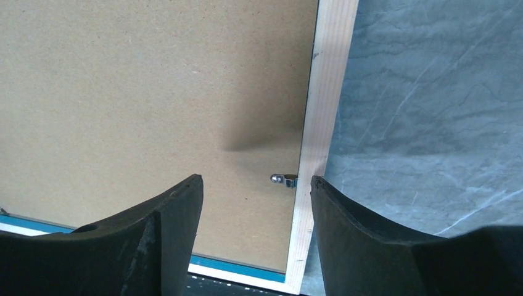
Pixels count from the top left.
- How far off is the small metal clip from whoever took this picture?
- 17.8cm
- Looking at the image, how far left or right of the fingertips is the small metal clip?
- Right: 2.0cm
